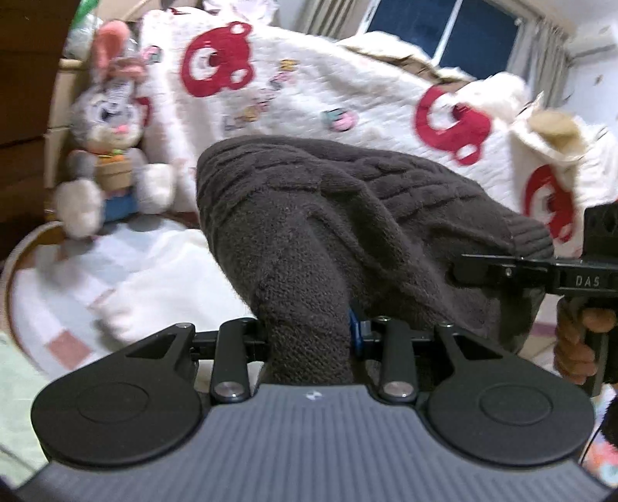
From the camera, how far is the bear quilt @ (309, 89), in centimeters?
about 59.2 cm
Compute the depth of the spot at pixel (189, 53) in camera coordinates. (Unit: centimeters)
about 59.8 cm
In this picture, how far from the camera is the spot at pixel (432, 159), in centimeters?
about 58.2 cm
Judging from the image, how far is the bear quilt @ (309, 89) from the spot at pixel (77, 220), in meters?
about 0.563 m
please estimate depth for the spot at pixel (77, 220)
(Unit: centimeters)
about 40.9 cm
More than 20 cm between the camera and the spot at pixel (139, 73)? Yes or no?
yes
